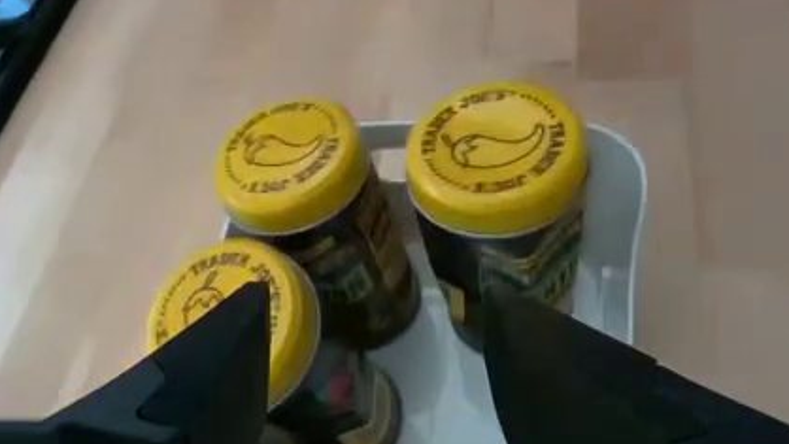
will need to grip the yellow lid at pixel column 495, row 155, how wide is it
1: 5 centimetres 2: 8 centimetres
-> 1
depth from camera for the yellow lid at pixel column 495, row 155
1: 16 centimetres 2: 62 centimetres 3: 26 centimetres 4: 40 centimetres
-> 1
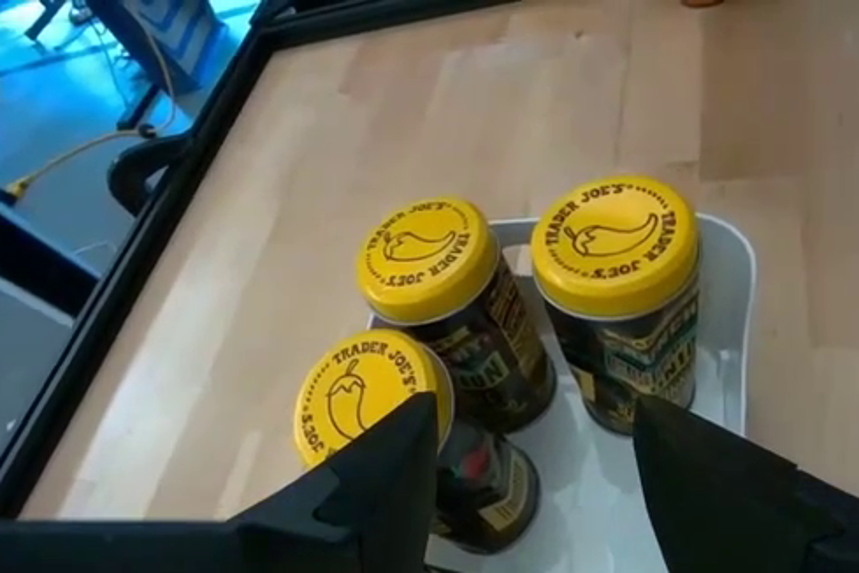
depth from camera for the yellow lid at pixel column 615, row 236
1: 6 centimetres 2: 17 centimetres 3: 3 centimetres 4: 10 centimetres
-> 2
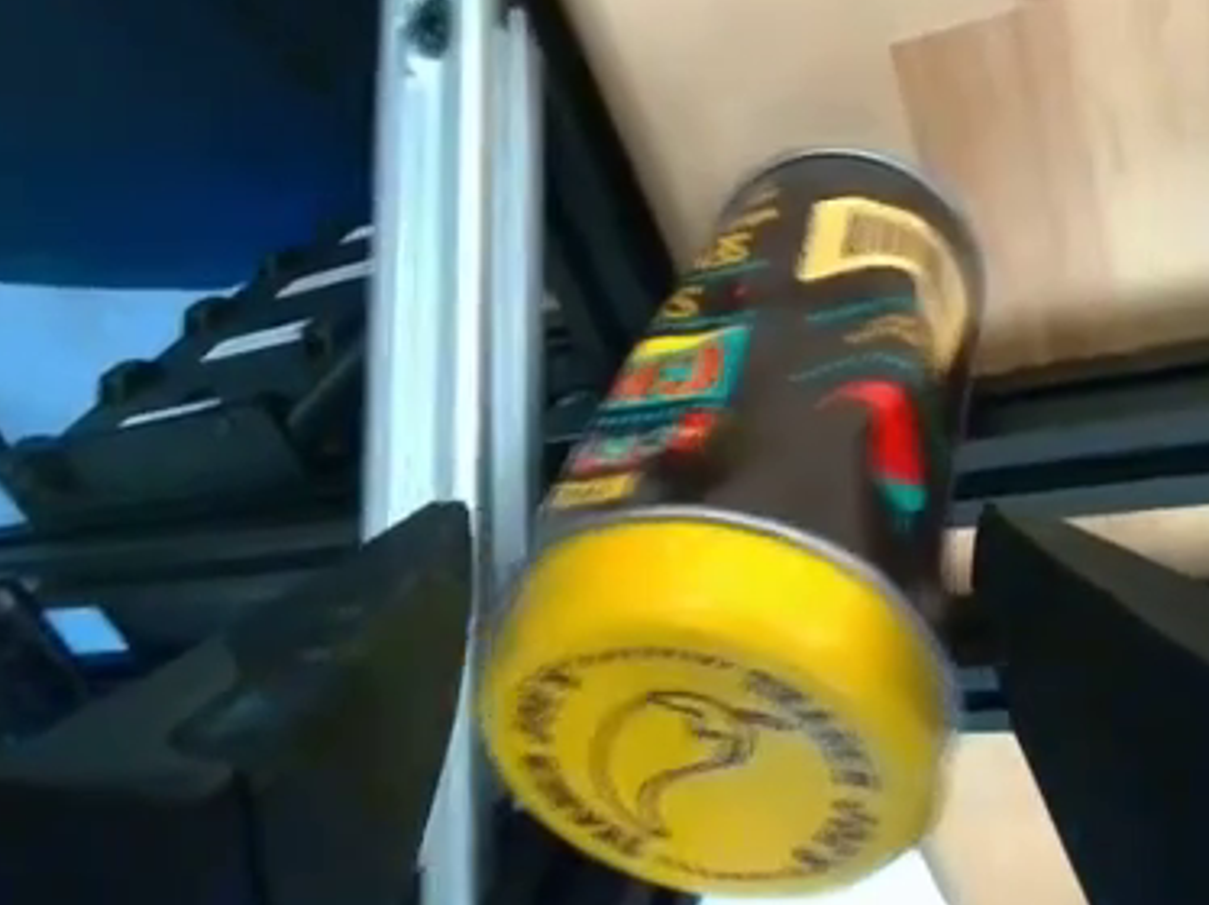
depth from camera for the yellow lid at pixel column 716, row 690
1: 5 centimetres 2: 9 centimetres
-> 2
